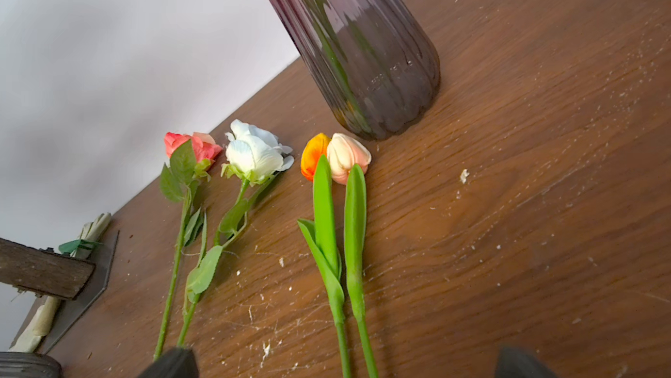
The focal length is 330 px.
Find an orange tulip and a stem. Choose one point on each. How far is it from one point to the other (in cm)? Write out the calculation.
Orange tulip: at (318, 142), depth: about 31.2 cm
Stem: at (363, 330), depth: about 19.3 cm
Difference across the image: about 12.1 cm
Depth difference = 31.2 - 19.3 = 11.9 cm
Total distance = sqrt(difference across the image^2 + depth difference^2) = sqrt(12.1^2 + 11.9^2) = 17.0 cm
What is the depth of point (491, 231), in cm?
19.6
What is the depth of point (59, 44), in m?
0.515
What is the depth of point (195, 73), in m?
0.564
